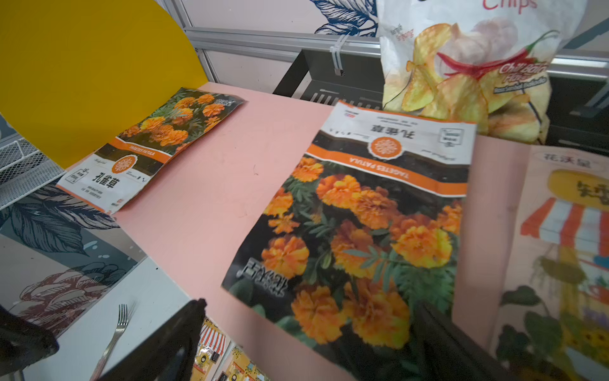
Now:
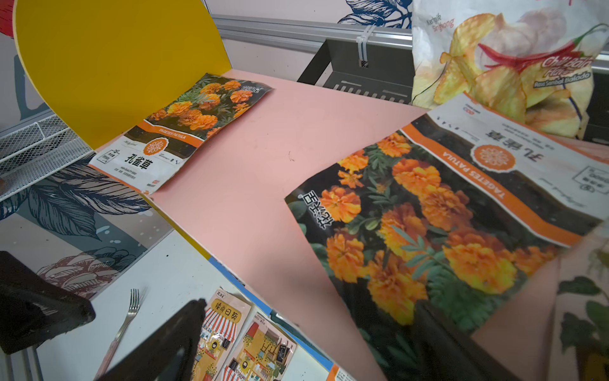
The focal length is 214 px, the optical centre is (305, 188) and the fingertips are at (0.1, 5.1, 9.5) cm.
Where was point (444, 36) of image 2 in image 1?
[407, 45]
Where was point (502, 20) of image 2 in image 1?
[458, 30]
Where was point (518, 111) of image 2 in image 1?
[481, 117]
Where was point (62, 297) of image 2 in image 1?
[24, 330]
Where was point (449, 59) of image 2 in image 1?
[414, 67]
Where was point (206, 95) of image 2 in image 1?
[180, 109]
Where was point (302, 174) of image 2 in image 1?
[264, 189]
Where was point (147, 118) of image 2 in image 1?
[119, 135]
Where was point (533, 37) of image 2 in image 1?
[487, 45]
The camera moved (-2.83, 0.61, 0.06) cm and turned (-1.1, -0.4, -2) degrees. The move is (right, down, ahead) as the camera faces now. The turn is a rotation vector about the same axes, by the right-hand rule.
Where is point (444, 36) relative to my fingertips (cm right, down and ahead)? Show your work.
Match in image 1: (407, 45)
Lens distortion: small
Corrected for the turn = (407, 45) rotated by (1.1, 0.4, 2) degrees = (415, 42)
Disparity in x = 415 - 444 = -29 px
Pixels from centre = 415 - 305 = 110 px
Depth = (focal length × move right - pixels from centre × move ahead) / disparity = (214 × (-2.83) - 110 × 0.06) / (-29) = (-605.62 - 6.6) / (-29) = -612.22 / (-29) = 21.1 cm
Right of the camera ≈ 13.8 cm
Down from the camera ≈ -14.0 cm
Offset = (right, down, depth) - fingertips = (13.8, -14.0, 21.1) - (0.1, 5.1, 9.5) = (13.7, -19.1, 11.6) cm
Would the fingertips close on that exact spot? no
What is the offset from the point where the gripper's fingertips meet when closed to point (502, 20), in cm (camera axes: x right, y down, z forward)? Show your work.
Match in image 1: (458, 30)
Lens distortion: small
Corrected for the turn = (458, 30) rotated by (1.1, 0.4, 2) degrees = (468, 28)
Disparity in x = 468 - 502 = -34 px
Pixels from centre = 468 - 305 = 163 px
Depth = (focal length × move right - pixels from centre × move ahead) / disparity = (214 × (-2.83) - 163 × 0.06) / (-34) = (-605.62 - 9.78) / (-34) = -615.4 / (-34) = 18.1 cm
Right of the camera ≈ 16.7 cm
Down from the camera ≈ -13.3 cm
Offset = (right, down, depth) - fingertips = (16.7, -13.3, 18.1) - (0.1, 5.1, 9.5) = (16.6, -18.4, 8.6) cm
Would the fingertips close on that exact spot? no
